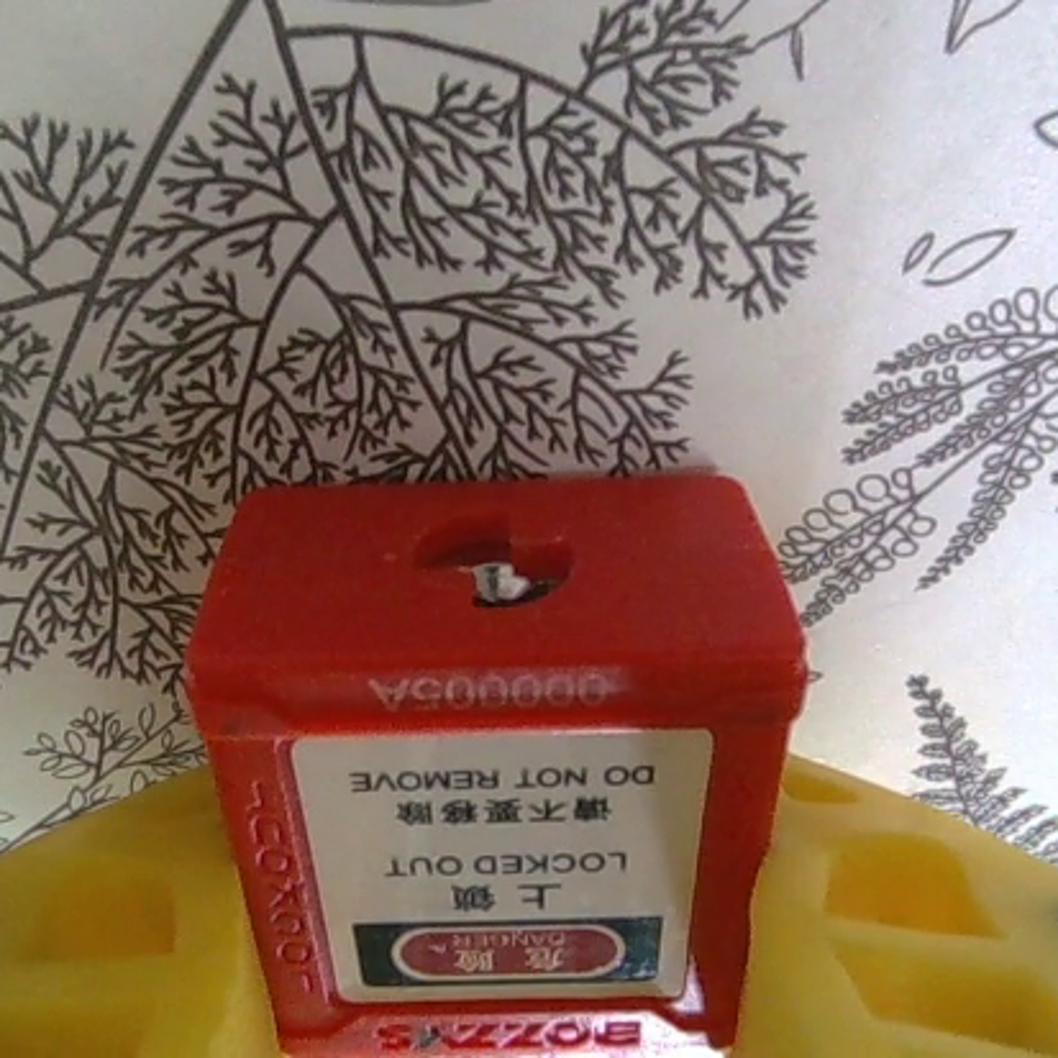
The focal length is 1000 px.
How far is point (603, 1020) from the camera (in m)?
0.08
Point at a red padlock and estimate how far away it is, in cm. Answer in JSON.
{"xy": [498, 662], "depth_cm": 6.0}
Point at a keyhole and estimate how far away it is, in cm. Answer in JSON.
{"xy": [498, 567], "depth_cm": 6.9}
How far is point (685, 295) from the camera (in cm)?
6.9
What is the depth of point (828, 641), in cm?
8.6
